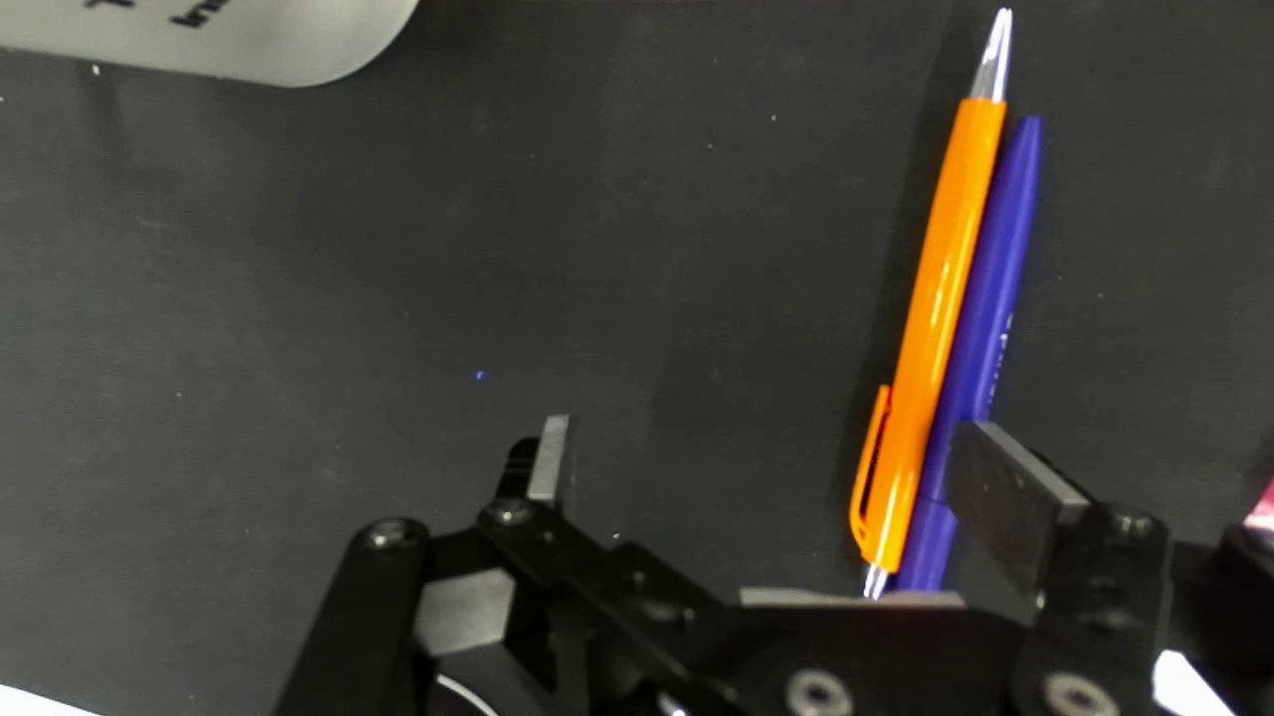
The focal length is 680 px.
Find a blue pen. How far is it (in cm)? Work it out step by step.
Position in the image: (980, 289)
Opposite edges: (951, 349), (1001, 362)
Apparent size = √((1001 - 951)² + (362 - 349)²) = 52 px
True size ≈ 1.1 cm
Depth = focal length × true size / apparent size = 680 × 1.1 / 52 = 14.4 cm
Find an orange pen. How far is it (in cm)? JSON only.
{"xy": [936, 328], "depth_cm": 15.4}
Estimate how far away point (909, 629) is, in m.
0.085
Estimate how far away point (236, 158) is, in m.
0.179
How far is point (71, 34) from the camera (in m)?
0.106
